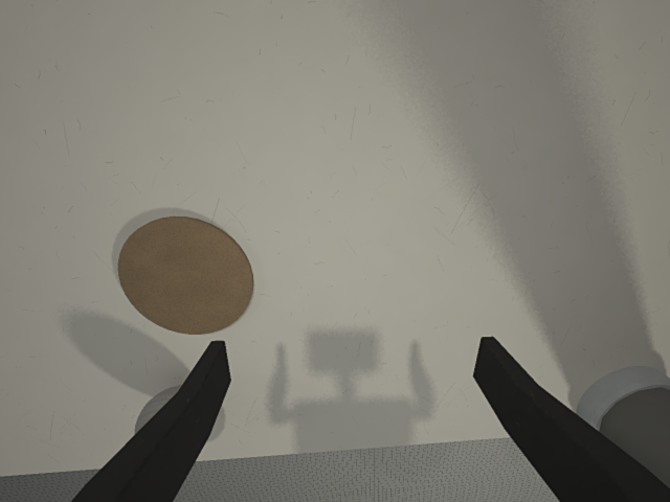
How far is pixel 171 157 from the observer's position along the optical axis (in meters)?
0.201

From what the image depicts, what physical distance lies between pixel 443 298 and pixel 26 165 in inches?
12.20

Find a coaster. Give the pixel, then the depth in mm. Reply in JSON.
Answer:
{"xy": [185, 275], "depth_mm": 228}

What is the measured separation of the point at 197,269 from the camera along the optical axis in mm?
227

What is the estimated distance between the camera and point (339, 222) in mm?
223

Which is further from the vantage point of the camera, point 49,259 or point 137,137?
point 49,259

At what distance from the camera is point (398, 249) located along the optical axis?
23.2cm

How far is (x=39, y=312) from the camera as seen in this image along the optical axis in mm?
239

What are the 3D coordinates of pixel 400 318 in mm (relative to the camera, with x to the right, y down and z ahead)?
(55, 57, 256)

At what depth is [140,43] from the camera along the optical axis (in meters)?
0.178

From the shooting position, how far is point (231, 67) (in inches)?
7.25

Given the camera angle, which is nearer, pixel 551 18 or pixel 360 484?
pixel 551 18

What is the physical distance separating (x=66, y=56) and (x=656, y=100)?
0.371 meters

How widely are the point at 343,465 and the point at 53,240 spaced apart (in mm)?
1622

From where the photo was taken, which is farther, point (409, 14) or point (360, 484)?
point (360, 484)

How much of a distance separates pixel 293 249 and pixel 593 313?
0.261 m

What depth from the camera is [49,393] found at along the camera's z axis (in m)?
0.269

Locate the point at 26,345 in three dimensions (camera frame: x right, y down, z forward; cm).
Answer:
(-25.2, 7.8, 24.9)
